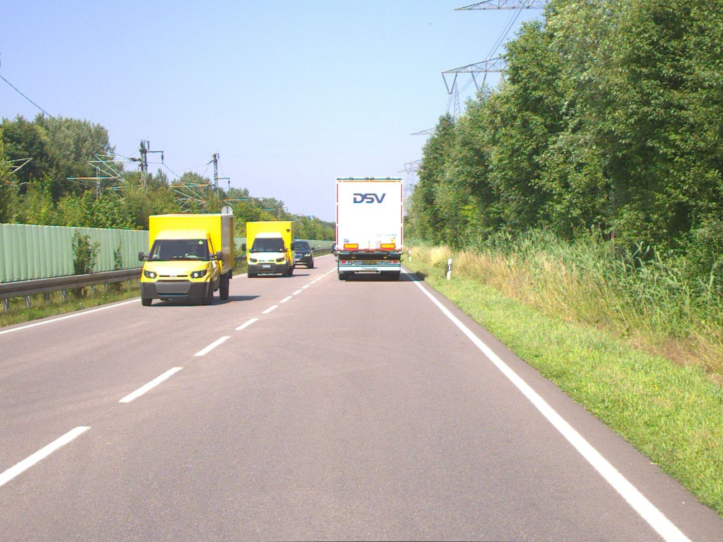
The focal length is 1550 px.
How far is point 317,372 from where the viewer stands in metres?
18.0

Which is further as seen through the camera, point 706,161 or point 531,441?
point 706,161

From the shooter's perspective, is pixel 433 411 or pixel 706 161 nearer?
pixel 433 411

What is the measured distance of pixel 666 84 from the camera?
30066 mm

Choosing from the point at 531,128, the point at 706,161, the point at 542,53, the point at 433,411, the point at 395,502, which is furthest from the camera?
the point at 531,128

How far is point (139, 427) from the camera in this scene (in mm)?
12644

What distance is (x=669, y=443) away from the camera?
11.1 metres

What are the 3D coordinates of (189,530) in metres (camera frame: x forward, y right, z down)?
(8.39, -0.93, 1.39)

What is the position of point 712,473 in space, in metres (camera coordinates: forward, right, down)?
(9.84, 2.24, 1.28)

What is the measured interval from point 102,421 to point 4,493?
384 centimetres

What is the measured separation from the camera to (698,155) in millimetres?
29705

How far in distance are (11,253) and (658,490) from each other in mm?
23850

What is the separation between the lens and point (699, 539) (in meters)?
8.02

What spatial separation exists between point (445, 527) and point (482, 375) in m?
9.31

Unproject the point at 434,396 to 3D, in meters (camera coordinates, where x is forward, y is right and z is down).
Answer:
(15.19, 0.71, 1.23)

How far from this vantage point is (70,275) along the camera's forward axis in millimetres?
37213

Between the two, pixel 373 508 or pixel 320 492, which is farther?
pixel 320 492

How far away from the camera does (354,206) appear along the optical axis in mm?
58073

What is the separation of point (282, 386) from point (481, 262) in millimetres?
43016

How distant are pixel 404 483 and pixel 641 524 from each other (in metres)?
1.92

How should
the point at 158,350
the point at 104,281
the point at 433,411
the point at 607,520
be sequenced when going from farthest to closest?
the point at 104,281, the point at 158,350, the point at 433,411, the point at 607,520

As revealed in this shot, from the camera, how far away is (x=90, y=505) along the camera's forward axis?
884cm

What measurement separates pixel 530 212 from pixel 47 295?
90.4 feet
